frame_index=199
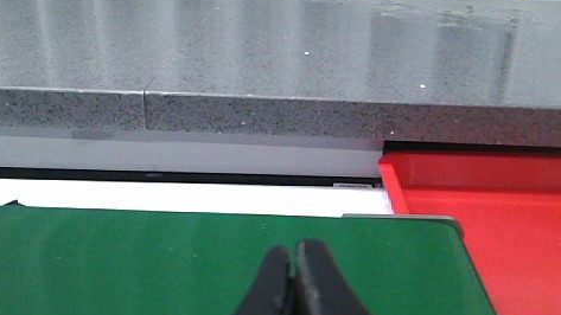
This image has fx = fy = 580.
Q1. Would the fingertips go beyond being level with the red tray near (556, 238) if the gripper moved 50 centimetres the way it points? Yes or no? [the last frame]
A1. Yes.

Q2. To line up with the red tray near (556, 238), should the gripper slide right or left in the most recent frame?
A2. Right.

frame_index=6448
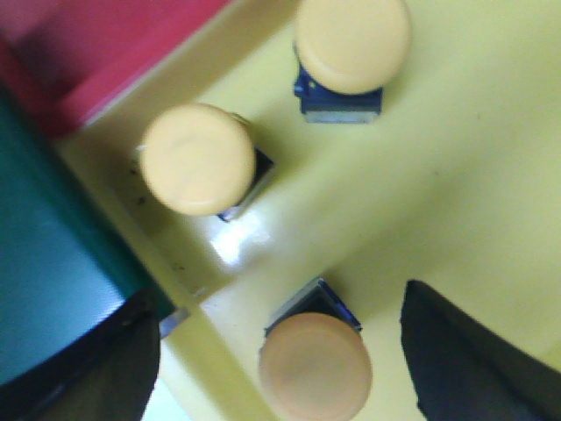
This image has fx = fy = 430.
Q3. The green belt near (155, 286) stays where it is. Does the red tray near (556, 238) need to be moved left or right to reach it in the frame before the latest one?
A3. Left.

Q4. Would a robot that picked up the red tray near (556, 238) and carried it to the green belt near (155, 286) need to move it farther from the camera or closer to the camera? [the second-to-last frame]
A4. Closer.

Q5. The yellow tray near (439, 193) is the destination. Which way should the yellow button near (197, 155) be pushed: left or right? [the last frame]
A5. Right.

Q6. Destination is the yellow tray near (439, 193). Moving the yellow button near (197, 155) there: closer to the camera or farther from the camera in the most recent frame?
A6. Farther.

